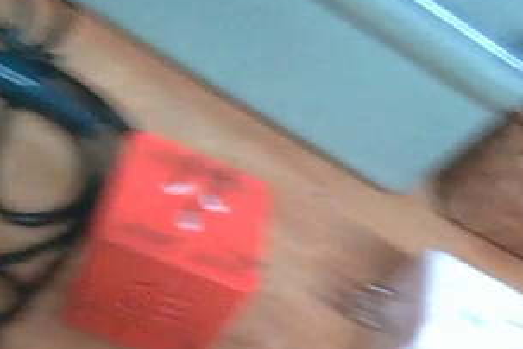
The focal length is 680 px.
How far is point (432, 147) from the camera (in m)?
0.36
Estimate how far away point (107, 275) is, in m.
0.24
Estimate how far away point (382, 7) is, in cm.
30.4
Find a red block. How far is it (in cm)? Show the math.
Pixel: (173, 263)
Endpoints: (94, 223), (260, 282)
Size in pixels = sqrt((260 - 94)^2 + (282 - 223)^2) = 176 px
True size: about 6.1 cm
Distance = focal length * true size / size in pixels = 680 * 6.1 / 176 = 23.6 cm
